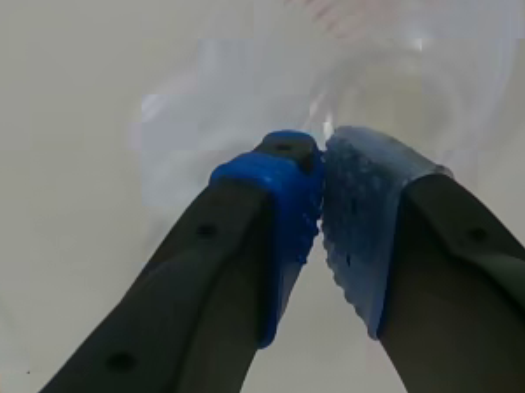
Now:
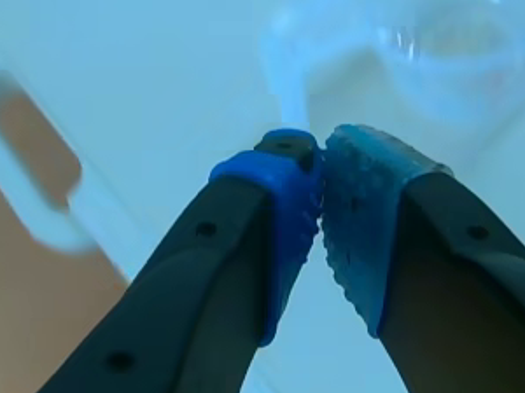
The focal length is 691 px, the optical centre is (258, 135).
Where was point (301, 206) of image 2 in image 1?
on the gripper
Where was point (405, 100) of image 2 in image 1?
hidden
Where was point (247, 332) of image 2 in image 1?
on the gripper
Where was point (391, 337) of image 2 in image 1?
on the gripper
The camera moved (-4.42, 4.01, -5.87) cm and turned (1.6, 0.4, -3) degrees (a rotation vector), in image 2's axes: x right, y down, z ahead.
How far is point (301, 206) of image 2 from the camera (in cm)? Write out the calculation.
In image 1: it moves with the camera, so can't triangulate
Estimated depth ≈ 11.9 cm
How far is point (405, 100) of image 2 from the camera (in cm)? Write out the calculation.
In image 1: hidden, so can't triangulate
Estimated depth ≈ 34.0 cm
